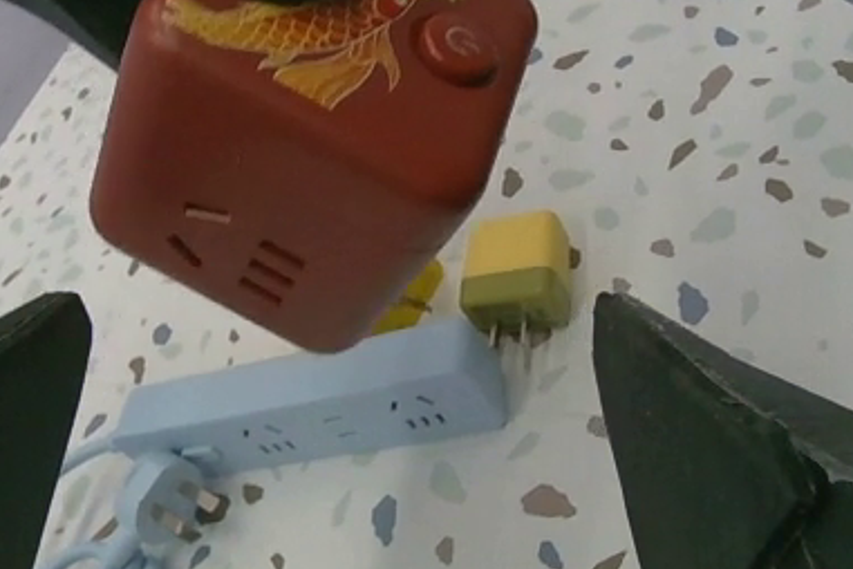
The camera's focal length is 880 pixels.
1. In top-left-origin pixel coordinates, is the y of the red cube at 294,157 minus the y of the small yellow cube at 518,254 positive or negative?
negative
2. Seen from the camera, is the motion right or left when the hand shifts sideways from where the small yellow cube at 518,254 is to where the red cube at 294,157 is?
left
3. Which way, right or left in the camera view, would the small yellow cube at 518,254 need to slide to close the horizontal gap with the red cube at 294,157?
left
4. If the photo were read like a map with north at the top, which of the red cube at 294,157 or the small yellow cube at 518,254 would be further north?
the red cube
